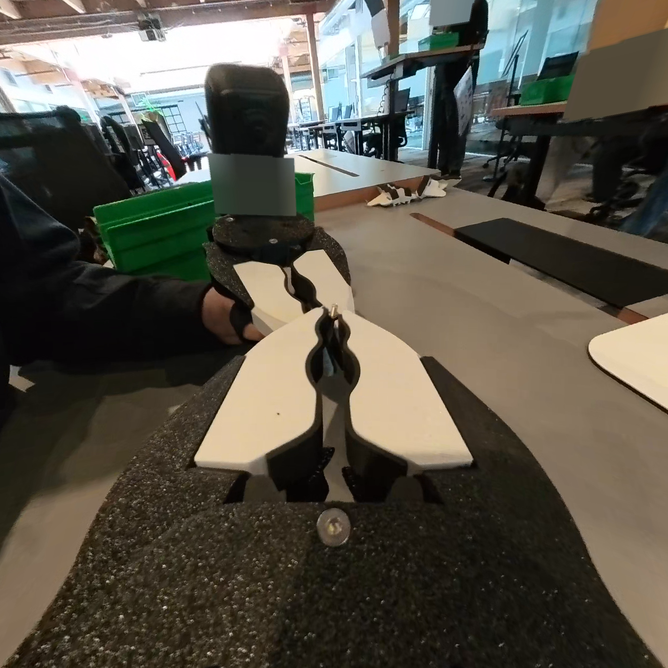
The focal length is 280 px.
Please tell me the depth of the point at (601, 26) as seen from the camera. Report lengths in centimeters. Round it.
123
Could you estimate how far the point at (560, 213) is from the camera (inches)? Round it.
86
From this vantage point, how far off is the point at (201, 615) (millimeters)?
39
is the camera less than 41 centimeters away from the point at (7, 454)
Yes.
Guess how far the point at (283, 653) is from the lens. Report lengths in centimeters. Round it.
4
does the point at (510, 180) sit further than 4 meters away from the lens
No.
